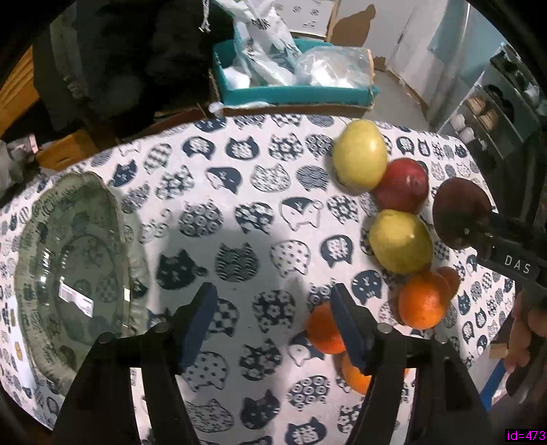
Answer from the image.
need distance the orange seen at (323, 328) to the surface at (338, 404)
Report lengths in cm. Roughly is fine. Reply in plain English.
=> The orange seen at (323, 328) and the surface at (338, 404) sit about 9 cm from each other.
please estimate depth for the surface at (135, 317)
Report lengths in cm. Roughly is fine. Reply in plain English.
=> The z-distance from the camera to the surface at (135, 317) is 15 cm.
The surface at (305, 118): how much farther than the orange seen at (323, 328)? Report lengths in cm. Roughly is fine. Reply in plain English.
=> The surface at (305, 118) sits deeper in the scene than the orange seen at (323, 328), by 10 cm.
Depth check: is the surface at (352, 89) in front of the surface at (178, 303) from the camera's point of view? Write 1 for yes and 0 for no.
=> 0
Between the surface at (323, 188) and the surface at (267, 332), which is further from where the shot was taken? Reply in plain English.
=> In terms of distance to the camera, between the surface at (267, 332) and the surface at (323, 188) the larger belongs to the surface at (323, 188).
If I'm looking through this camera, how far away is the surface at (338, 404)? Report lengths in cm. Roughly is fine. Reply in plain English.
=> From where the picture was taken, the surface at (338, 404) is about 14 cm away.
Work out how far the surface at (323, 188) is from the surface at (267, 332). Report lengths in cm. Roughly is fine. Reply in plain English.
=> Measured in 3D, the distance from the surface at (323, 188) to the surface at (267, 332) is 16 cm.
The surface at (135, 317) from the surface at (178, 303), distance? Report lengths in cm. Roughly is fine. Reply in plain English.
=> From the surface at (135, 317) to the surface at (178, 303) it is 6 cm.
